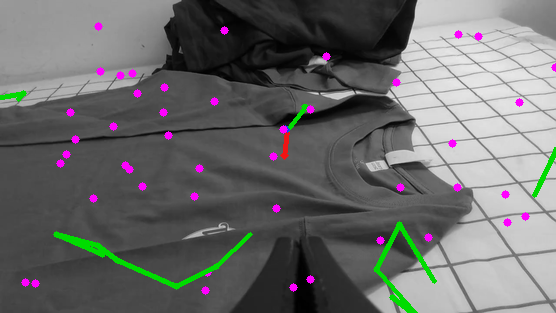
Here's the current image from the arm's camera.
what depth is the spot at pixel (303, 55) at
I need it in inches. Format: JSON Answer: {"value_in": 21.9}
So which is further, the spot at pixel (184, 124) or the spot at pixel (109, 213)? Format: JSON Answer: {"value": "spot at pixel (184, 124)"}
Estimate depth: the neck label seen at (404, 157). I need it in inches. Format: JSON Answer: {"value_in": 14.7}
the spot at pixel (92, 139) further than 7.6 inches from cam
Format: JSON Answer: {"value": true}
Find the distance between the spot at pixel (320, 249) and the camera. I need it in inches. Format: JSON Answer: {"value_in": 4.2}
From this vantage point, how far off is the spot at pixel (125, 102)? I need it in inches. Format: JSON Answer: {"value_in": 21.0}
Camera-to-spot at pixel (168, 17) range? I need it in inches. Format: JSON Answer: {"value_in": 27.0}
